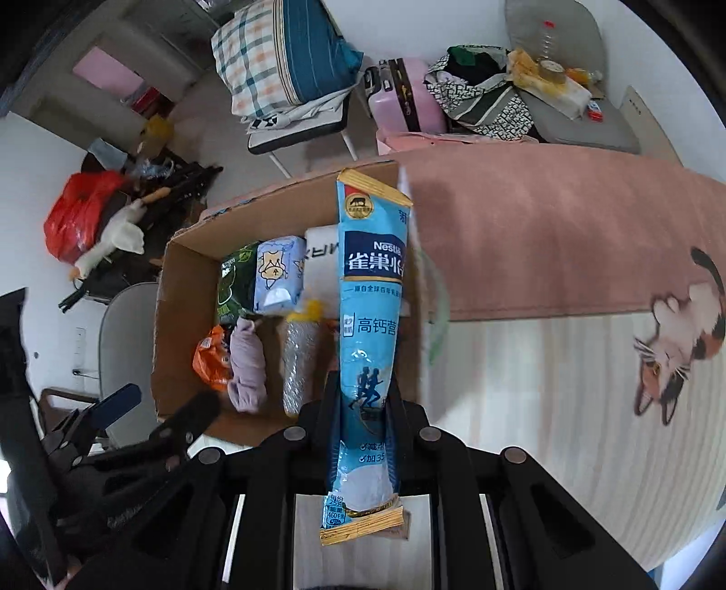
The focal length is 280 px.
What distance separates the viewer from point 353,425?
0.098 meters

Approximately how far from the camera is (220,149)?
1742 mm

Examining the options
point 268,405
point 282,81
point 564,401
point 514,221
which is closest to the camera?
point 564,401

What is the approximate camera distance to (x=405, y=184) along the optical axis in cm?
21.7

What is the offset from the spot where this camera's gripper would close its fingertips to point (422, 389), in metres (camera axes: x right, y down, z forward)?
(0.042, 0.020, 0.054)

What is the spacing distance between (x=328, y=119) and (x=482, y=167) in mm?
738

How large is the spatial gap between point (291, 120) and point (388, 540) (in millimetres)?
1145

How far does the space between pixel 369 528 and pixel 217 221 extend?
0.346 metres

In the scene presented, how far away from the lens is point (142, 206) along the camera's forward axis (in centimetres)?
121.1

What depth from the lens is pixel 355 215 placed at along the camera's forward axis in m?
0.096

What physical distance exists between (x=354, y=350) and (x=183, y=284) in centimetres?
36.5

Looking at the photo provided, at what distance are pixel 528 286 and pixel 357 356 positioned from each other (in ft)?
0.841

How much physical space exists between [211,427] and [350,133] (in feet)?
4.945

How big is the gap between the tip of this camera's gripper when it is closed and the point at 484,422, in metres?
0.205

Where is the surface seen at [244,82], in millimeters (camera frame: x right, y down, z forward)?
(-431, -838, 730)

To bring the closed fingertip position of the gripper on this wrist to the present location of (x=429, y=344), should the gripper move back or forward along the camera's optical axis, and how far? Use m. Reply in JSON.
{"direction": "forward", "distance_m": 0.060}

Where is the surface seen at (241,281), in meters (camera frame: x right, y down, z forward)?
(-0.156, -0.034, 0.346)

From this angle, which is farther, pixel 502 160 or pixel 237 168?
pixel 237 168

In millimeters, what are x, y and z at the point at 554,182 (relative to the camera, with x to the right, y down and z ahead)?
(252, -161, 271)

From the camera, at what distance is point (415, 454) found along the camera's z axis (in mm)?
68

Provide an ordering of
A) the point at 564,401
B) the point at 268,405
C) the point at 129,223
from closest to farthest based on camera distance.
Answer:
the point at 564,401
the point at 268,405
the point at 129,223

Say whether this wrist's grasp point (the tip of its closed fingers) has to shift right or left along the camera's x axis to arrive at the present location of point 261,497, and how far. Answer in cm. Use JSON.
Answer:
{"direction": "left", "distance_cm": 2.3}

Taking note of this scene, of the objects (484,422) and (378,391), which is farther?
(484,422)

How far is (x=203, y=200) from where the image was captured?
5.347 ft

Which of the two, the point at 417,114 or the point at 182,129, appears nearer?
the point at 417,114

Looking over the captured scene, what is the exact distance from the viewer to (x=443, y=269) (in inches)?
11.96

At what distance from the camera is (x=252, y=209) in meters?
0.294
